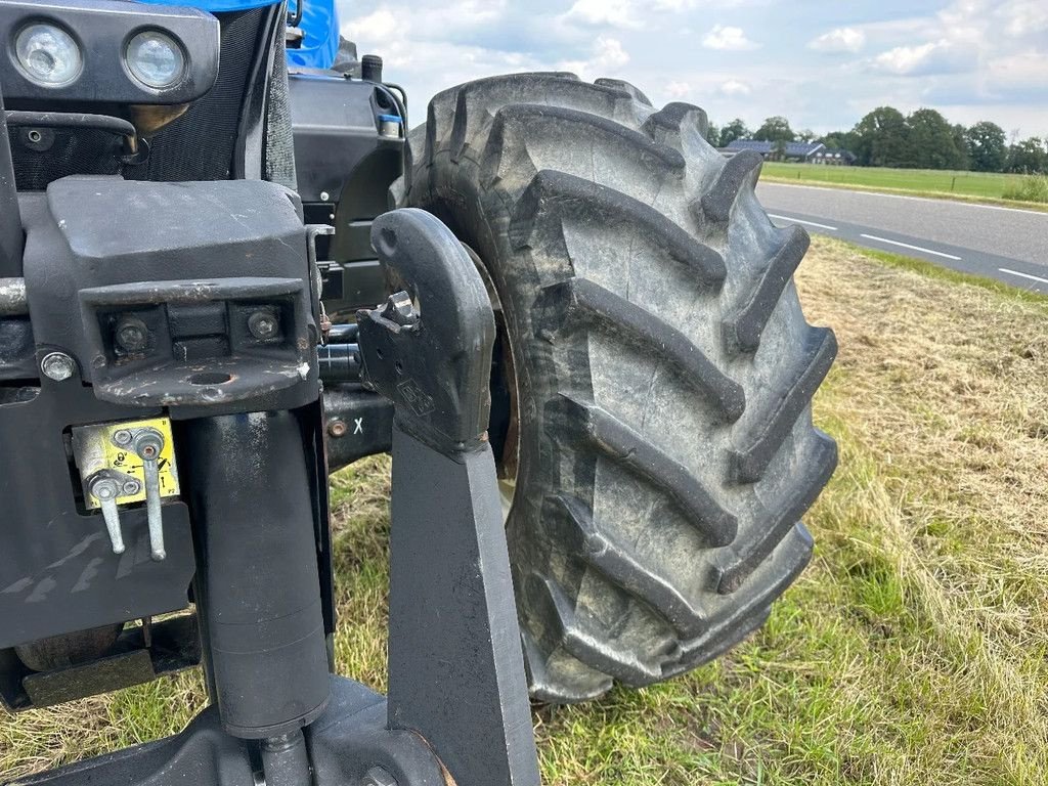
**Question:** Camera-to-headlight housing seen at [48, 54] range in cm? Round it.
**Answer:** 188 cm

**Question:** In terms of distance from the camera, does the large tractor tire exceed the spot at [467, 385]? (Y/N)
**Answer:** Y

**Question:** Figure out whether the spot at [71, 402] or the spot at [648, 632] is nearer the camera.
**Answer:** the spot at [71, 402]

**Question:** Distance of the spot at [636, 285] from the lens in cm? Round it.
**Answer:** 250 cm

